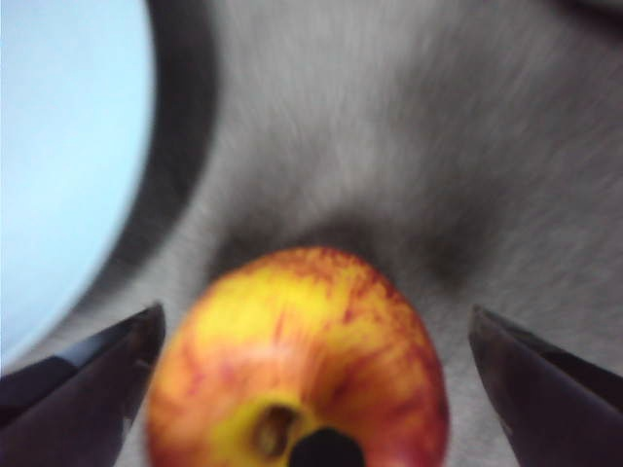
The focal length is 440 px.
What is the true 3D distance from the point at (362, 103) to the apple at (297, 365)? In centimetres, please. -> 9.5
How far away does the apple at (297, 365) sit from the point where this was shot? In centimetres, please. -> 8.5
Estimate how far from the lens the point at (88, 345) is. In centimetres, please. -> 10.1
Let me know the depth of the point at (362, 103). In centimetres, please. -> 14.7
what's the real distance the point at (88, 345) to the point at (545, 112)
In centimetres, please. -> 15.0
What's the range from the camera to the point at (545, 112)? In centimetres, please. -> 14.6
